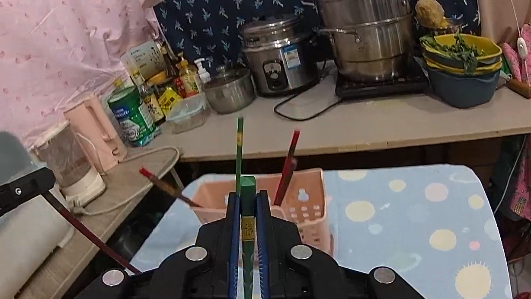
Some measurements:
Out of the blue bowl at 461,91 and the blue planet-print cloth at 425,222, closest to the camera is the blue planet-print cloth.
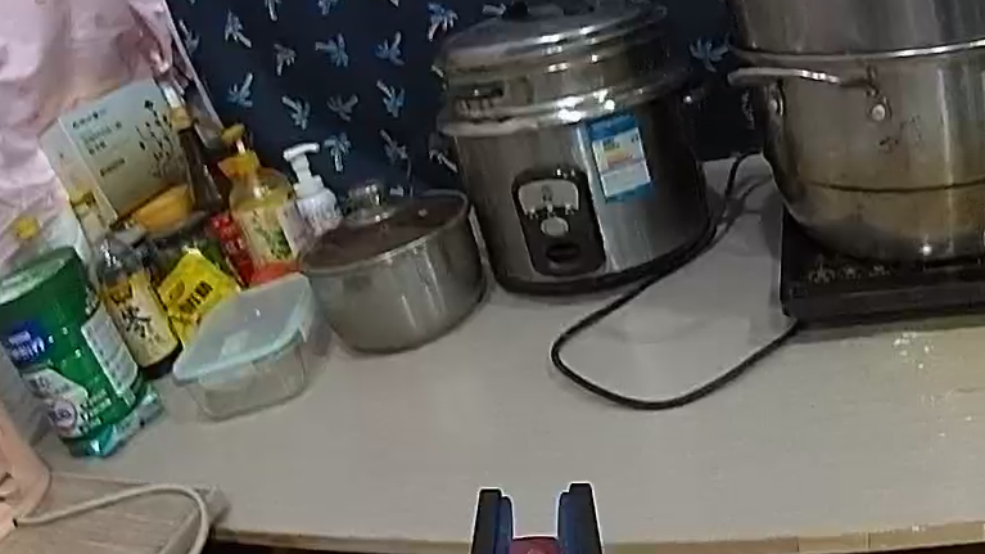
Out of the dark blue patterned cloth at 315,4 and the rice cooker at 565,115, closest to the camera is the rice cooker.
